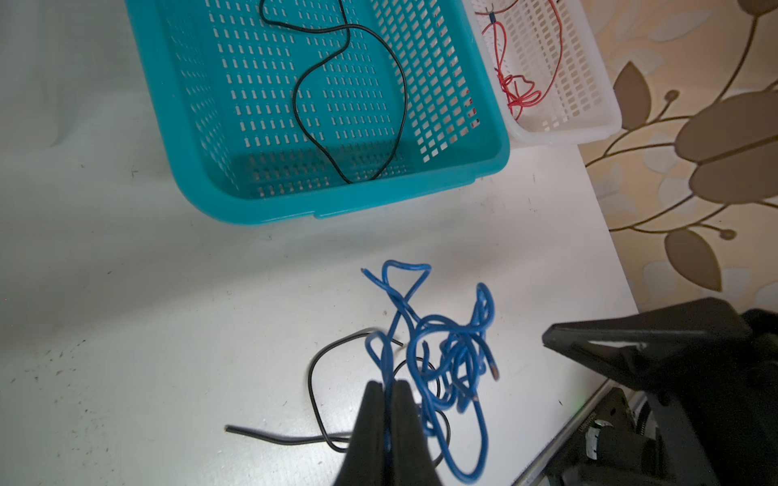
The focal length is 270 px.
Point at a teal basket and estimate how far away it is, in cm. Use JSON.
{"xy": [225, 65], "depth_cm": 25.5}
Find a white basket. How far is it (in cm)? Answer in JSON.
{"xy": [576, 115], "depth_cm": 41.7}
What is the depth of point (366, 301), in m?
0.270
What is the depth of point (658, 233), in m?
0.504
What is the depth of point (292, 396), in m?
0.225
